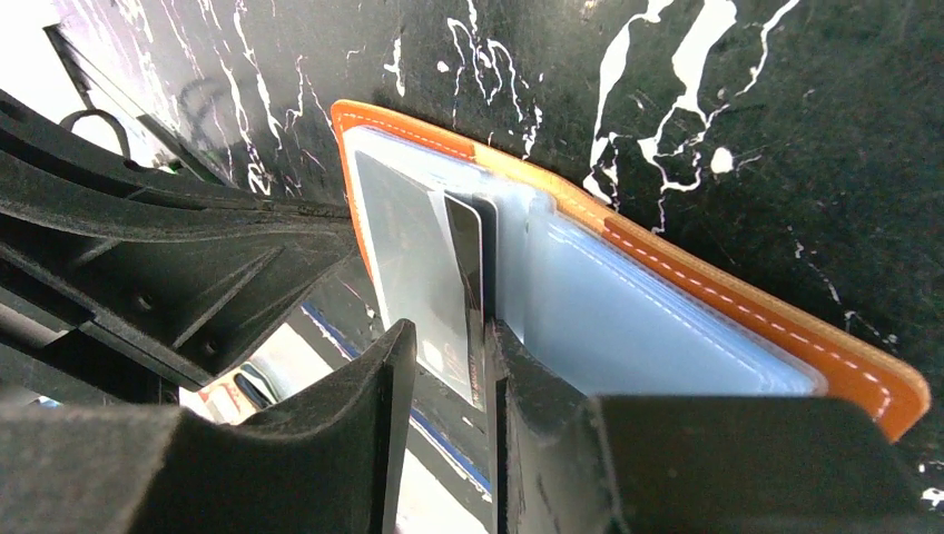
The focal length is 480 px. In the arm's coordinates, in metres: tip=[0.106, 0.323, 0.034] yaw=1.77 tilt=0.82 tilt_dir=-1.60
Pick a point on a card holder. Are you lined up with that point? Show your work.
Card holder: pixel (640, 322)
Going straight down, the gripper lands at: (456, 322)
Gap right in the picture ≈ 0.053 m
Gap up in the picture ≈ 0.037 m
Picture right, in the arm's axes = (cos(yaw), sin(yaw)) = (cos(1.77), sin(1.77)) = (-0.198, 0.980)
Picture up, in the arm's axes = (-sin(yaw), cos(yaw)) = (-0.980, -0.198)
Move = gap right * picture right + gap up * picture up = 0.053 * (-0.198, 0.980) + 0.037 * (-0.980, -0.198) = (-0.047, 0.045) m
Target = tip + move = (0.106, 0.323) + (-0.047, 0.045) = (0.059, 0.368) m
Length of the move = sqrt((-0.047)^2 + 0.045^2) = 0.065 m
Lined up (within 0.02 m)? 0.065 >= 0.02, so no
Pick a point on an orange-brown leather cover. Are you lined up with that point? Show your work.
Orange-brown leather cover: pixel (873, 378)
Going straight down, the gripper lands at: (456, 322)
Gap right in the picture ≈ 0.091 m
Gap up in the picture ≈ 0.045 m (as if seen from straight overhead; perspective puts the point's pixel below the landing spot)
Picture right, in the arm's axes = (cos(yaw), sin(yaw)) = (cos(1.77), sin(1.77)) = (-0.198, 0.980)
Picture up, in the arm's axes = (-sin(yaw), cos(yaw)) = (-0.980, -0.198)
Move = gap right * picture right + gap up * picture up = 0.091 * (-0.198, 0.980) + 0.045 * (-0.980, -0.198) = (-0.062, 0.080) m
Target = tip + move = (0.106, 0.323) + (-0.062, 0.080) = (0.044, 0.403) m
Length of the move = sqrt((-0.062)^2 + 0.080^2) = 0.101 m
Lined up (within 0.02 m)? 0.101 >= 0.02, so no
